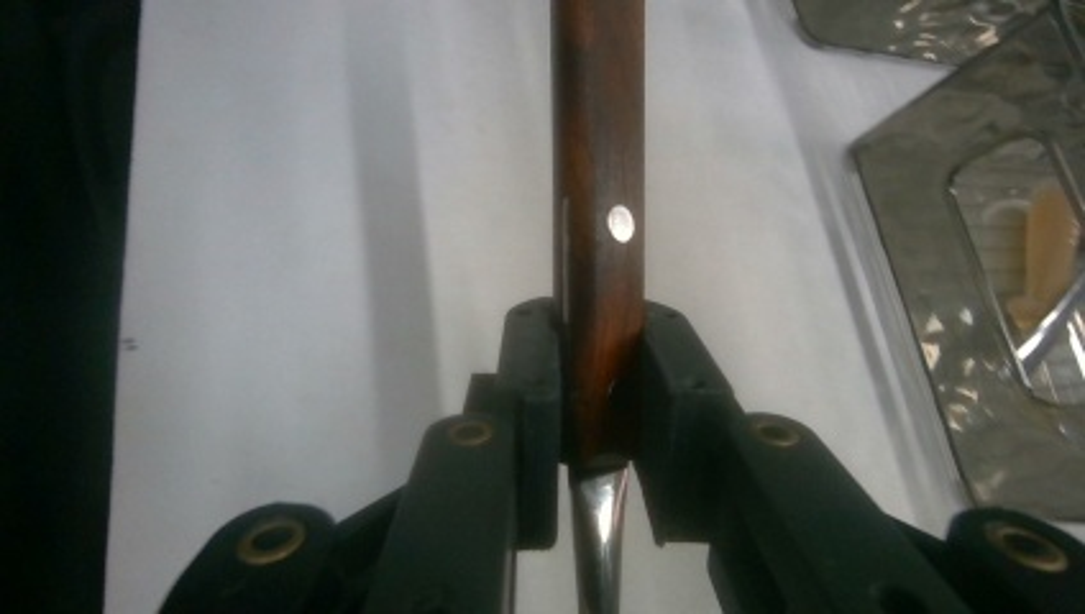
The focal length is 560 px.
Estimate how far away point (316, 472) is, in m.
0.126
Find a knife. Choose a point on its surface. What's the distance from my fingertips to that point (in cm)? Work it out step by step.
Where the fingertips would meet: at (585, 340), depth ~ 11.2 cm
Knife: at (597, 231), depth ~ 7.9 cm
Ahead = object depth - fingertip depth = 7.9 - 11.2 = -3.3 cm
Right of the fingertips ~ -0.1 cm
Down from the fingertips ~ -1.7 cm
Distance = sqrt(ahead**2 + right**2 + down**2) = sqrt((-3.3)**2 + (-0.1)**2 + (-1.7)**2) = 3.7 cm
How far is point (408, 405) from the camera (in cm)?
13.7
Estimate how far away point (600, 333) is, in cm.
8.1
